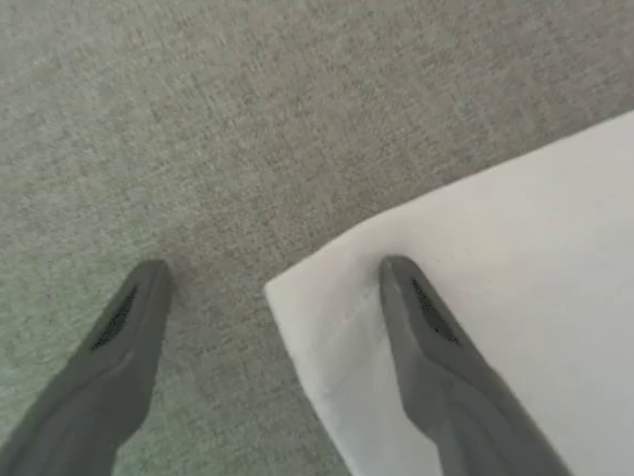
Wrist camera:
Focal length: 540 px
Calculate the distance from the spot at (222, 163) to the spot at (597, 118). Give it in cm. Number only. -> 8
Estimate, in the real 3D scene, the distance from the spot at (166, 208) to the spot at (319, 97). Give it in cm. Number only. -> 4
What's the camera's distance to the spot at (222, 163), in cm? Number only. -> 11
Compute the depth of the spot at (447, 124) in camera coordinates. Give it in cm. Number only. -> 11
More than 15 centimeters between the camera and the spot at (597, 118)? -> no
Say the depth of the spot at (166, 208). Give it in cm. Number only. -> 11
